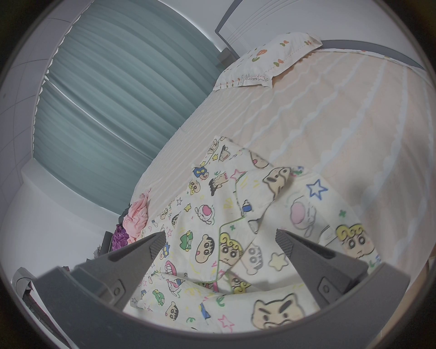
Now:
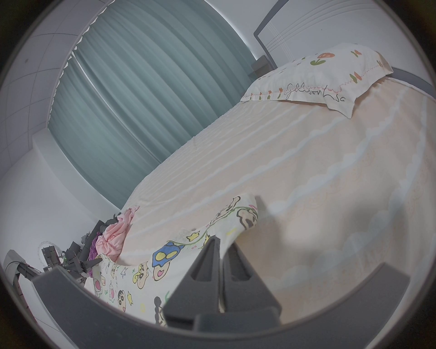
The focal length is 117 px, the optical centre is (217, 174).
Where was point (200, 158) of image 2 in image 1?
[193, 135]
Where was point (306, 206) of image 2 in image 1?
[247, 126]
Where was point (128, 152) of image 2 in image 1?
[121, 157]
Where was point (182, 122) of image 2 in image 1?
[165, 119]
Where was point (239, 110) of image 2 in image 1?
[213, 98]
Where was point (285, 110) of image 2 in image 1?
[242, 92]
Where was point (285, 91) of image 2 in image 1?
[241, 80]
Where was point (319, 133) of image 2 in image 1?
[255, 100]
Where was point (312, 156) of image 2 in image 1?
[250, 110]
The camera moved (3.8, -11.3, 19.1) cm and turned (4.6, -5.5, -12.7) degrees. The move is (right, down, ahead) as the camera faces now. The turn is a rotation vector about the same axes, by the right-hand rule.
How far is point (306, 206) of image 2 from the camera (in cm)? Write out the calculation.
Match in image 1: (247, 126)
Lens distortion: too large to triangulate
Depth by eye: about 10.2 cm
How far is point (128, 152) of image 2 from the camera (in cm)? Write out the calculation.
Match in image 1: (121, 157)
Lens distortion: too large to triangulate
Depth by eye: about 137.4 cm
